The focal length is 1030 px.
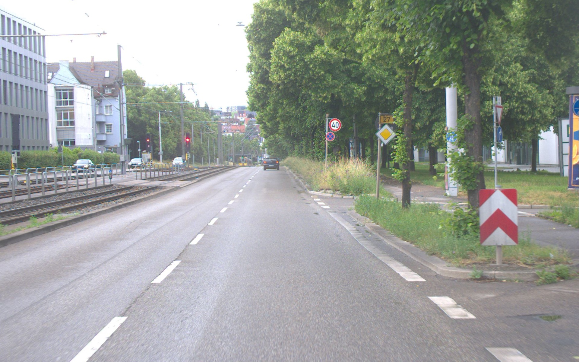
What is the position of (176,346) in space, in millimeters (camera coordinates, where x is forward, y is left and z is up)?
(8378, 901, -1358)

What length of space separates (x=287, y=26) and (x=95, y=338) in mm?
44525

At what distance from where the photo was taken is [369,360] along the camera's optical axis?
781cm

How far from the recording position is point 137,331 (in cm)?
888

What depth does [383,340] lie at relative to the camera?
28.4 feet

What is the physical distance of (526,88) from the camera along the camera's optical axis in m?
50.2

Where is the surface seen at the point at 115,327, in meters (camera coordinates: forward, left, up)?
(9.21, 1.54, -1.33)

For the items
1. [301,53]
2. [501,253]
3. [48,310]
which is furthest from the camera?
[301,53]

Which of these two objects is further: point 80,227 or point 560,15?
point 80,227

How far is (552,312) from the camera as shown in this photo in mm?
10229

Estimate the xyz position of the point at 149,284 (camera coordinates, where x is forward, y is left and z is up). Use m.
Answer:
(12.26, 1.63, -1.26)

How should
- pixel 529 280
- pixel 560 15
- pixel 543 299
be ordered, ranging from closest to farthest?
pixel 543 299 < pixel 529 280 < pixel 560 15

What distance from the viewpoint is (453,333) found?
29.5 ft

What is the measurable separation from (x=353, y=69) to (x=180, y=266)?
130ft

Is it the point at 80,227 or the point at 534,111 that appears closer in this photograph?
the point at 80,227

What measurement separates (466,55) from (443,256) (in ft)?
10.8

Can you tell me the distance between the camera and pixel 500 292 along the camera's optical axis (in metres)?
11.7

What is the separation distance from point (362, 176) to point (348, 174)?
0.95m

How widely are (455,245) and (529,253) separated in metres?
1.18

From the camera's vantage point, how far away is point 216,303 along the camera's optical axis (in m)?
10.9

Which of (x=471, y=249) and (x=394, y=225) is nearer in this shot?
(x=471, y=249)

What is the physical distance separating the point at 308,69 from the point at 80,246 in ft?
110

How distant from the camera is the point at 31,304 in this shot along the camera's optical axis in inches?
428
